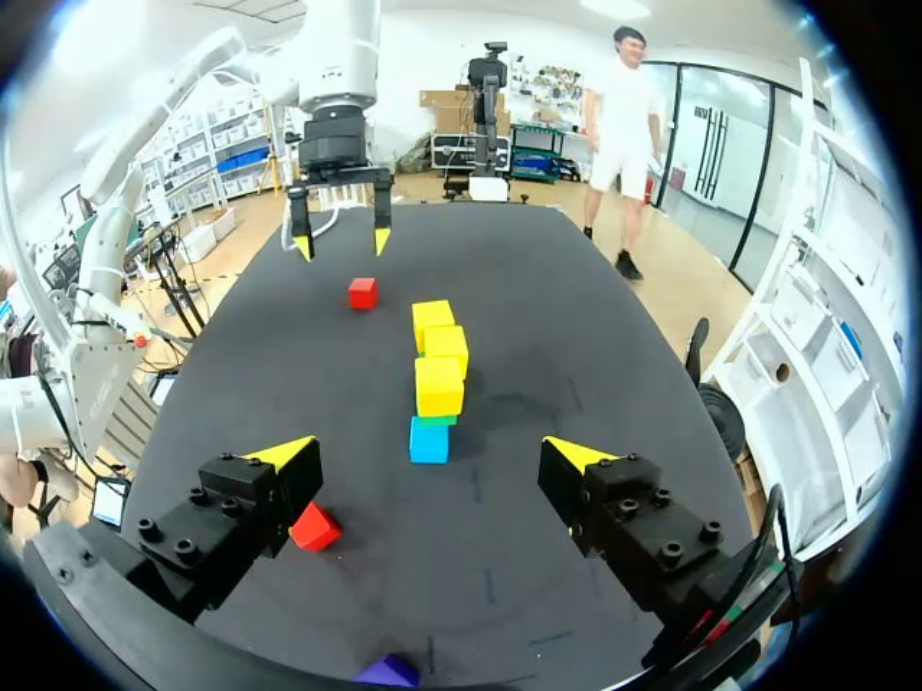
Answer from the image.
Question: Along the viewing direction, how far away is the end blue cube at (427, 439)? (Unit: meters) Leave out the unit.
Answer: 0.229

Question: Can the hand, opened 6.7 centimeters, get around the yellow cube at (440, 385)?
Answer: Yep.

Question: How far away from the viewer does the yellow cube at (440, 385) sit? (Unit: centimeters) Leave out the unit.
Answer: 19.3

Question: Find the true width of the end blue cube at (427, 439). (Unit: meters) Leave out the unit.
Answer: 0.030

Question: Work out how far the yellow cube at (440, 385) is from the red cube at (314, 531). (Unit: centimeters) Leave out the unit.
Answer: 14.0

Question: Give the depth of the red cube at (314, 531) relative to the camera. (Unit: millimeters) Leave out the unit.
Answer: 167

